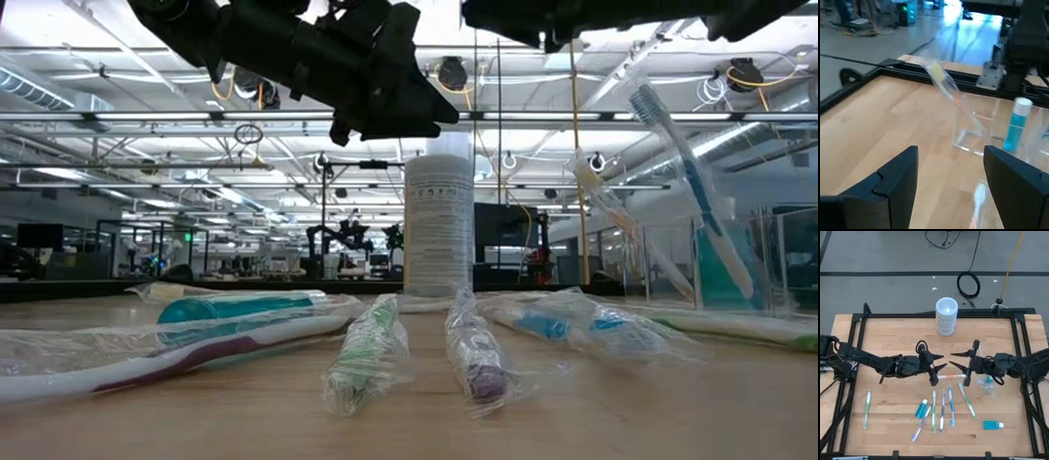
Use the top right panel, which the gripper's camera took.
Q: Where is the teal tube near [1015, 124] left-right relative to the gripper fingers, and how far?
Options: left by 121mm | right by 121mm
A: right by 121mm
Q: how far forward along the gripper's pointing direction is the cup near [1012, 137] relative to the finger tips
Options: 130mm | 207mm | 82mm | 329mm
A: 207mm
Q: The distance from the gripper fingertips to the pale brush near [945, 82] is what?
Options: 397mm | 852mm | 185mm
A: 185mm
Q: Must the jaws be moved left so they line up with the cup near [1012, 137]?
Options: Yes | No
A: No
